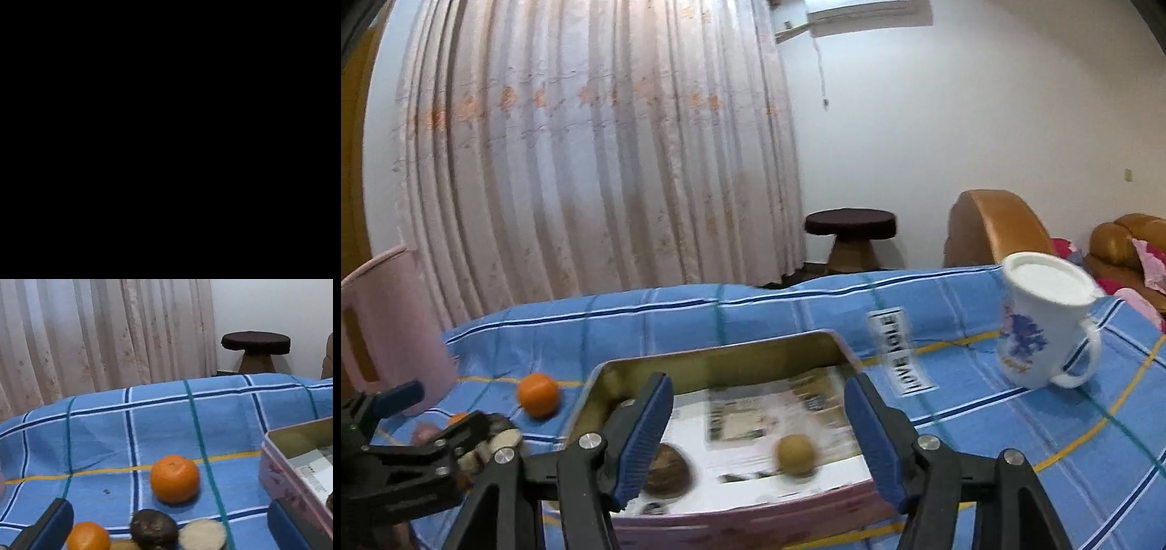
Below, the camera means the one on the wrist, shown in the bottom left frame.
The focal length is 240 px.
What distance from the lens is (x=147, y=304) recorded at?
57.69 inches

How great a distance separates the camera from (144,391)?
308mm

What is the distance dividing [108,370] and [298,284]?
1983 millimetres

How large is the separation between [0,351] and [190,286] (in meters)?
1.648

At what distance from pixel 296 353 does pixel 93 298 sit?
2021 mm

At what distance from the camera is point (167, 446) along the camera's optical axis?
269 mm

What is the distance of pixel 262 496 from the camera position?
8.08 inches

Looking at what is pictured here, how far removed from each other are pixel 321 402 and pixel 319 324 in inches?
90.29

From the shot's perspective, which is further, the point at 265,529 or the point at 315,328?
the point at 315,328

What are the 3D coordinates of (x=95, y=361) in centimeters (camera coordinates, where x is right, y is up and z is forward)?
(-36.5, 27.8, 117.7)

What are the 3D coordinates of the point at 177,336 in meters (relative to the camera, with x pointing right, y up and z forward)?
(0.084, 0.631, 1.883)

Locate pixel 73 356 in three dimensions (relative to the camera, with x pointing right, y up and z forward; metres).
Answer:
(-0.440, 0.282, 1.062)

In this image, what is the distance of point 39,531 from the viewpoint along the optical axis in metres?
0.074

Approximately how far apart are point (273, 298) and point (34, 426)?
8.002ft

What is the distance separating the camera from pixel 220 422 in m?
0.273

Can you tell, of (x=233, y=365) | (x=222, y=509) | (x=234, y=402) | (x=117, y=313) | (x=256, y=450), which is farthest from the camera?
(x=233, y=365)

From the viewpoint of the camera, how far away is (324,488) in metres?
0.193

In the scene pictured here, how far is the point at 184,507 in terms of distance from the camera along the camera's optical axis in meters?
0.208

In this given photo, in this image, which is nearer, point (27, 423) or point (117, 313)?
point (27, 423)

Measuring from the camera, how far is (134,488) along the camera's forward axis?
0.237 metres

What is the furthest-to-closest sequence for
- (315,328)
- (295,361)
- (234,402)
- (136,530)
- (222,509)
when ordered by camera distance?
(295,361) > (315,328) > (234,402) > (222,509) > (136,530)

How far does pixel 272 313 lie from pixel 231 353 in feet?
2.057

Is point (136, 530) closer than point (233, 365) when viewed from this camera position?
Yes
